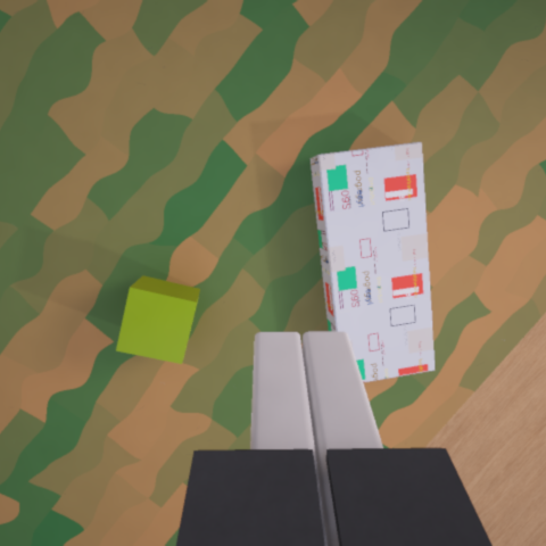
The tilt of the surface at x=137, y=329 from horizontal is 0°.
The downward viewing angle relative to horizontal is 78°.
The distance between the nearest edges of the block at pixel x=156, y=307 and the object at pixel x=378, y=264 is 8 cm.
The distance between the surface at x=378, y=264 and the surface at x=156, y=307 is 14 cm.
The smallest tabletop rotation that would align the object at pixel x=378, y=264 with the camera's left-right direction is 83°.
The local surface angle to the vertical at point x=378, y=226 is 90°.
